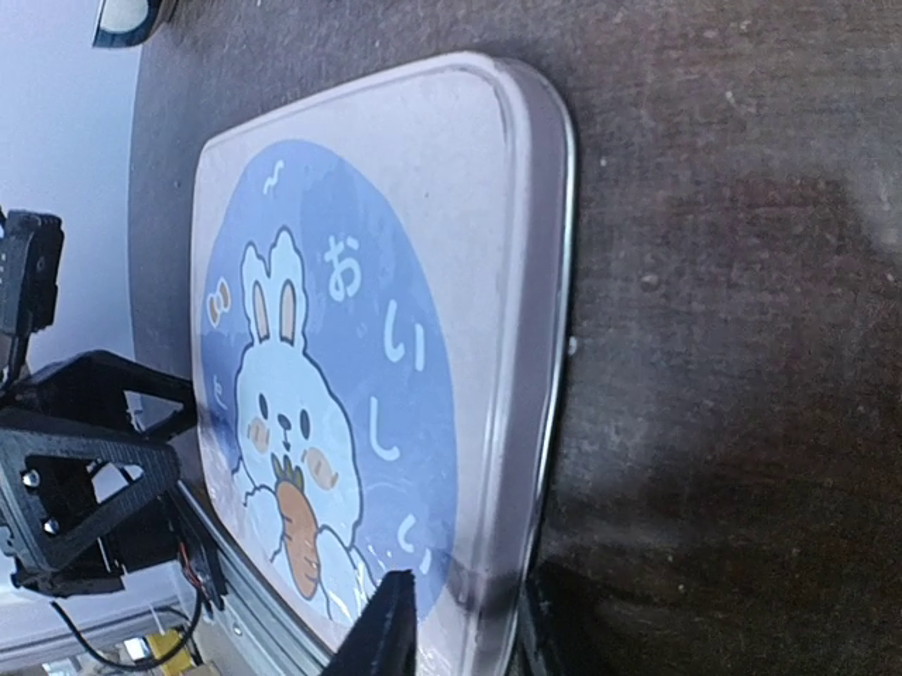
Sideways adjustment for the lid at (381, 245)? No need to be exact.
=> Left 2 centimetres.
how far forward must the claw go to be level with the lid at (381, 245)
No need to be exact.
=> 4 centimetres.
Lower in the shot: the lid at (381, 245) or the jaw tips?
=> The jaw tips.
